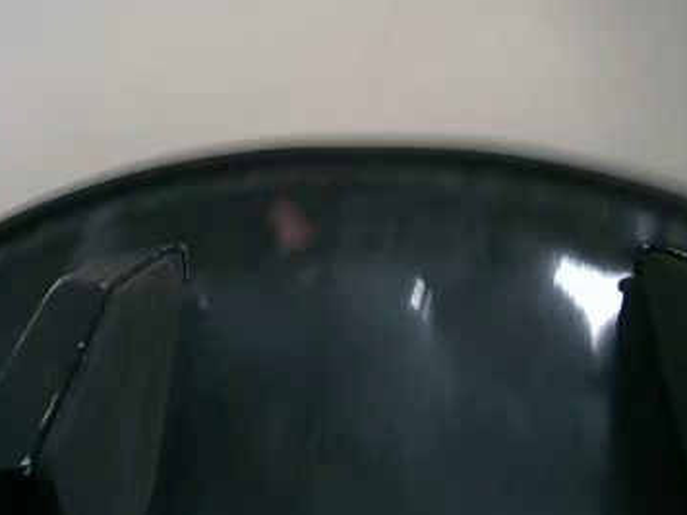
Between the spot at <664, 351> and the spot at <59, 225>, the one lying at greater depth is the spot at <59, 225>.
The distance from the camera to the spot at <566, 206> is 10.9 cm.
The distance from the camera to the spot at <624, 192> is 11.0 cm.
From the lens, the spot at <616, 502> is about 9.1 cm away.
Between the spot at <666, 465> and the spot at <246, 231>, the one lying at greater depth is the spot at <246, 231>.
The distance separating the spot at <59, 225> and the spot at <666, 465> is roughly 8.9 cm.
